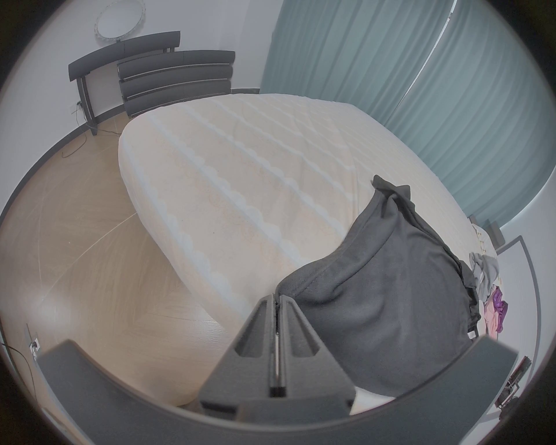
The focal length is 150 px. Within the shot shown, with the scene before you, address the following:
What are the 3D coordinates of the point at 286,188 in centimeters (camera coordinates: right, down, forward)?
(1.2, -4.7, 20.4)

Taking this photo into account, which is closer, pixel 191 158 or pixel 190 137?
pixel 191 158

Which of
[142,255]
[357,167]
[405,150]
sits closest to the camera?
[357,167]

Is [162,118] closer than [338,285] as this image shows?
No

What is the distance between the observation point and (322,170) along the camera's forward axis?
0.825 ft

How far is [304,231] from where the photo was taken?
6.98 inches

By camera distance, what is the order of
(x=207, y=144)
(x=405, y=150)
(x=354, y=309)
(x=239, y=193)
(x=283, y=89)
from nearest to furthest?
(x=354, y=309)
(x=239, y=193)
(x=207, y=144)
(x=405, y=150)
(x=283, y=89)

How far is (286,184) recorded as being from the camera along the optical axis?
0.680 ft

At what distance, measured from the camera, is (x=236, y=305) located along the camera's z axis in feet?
0.413

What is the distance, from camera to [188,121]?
234 mm

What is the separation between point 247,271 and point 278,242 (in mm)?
46

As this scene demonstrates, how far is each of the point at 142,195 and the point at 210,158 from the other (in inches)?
4.26

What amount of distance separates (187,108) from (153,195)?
0.256 metres

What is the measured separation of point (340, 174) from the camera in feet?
0.854

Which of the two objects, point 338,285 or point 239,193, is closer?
point 338,285

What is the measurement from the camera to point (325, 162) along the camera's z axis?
0.270 meters

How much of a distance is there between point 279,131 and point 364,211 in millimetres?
235

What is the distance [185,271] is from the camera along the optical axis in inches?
5.48

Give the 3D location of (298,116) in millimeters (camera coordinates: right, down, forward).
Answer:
(58, -299, 368)

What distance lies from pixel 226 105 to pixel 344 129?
1.233 feet

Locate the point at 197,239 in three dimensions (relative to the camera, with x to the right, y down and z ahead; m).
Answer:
(-0.082, 0.018, 0.143)

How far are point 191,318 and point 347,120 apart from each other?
0.961 meters

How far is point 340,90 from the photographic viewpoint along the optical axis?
1.125 metres
